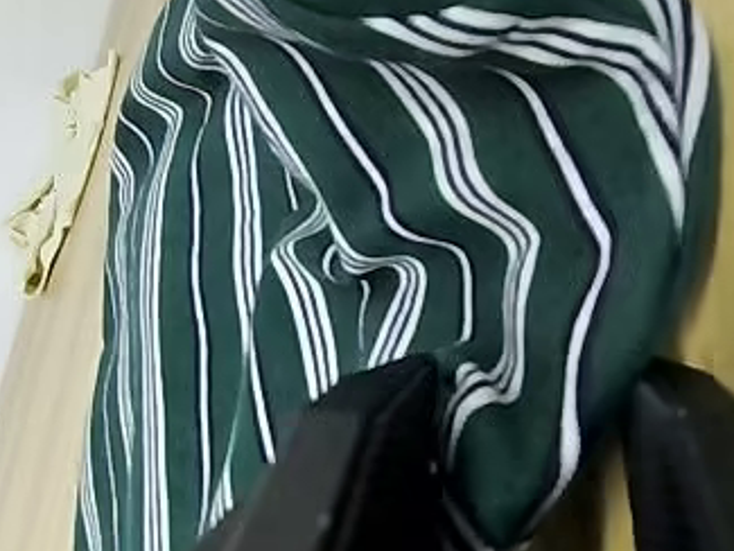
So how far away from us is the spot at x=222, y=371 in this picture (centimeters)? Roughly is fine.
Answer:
approximately 21 centimeters
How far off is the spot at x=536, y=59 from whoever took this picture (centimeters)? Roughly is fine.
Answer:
approximately 11 centimeters
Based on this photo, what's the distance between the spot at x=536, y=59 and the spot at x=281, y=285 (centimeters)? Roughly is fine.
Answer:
approximately 9 centimeters
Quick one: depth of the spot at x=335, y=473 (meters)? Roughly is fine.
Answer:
approximately 0.07 meters
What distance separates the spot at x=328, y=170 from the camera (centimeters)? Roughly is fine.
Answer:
approximately 15 centimeters
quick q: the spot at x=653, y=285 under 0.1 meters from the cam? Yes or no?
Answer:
yes
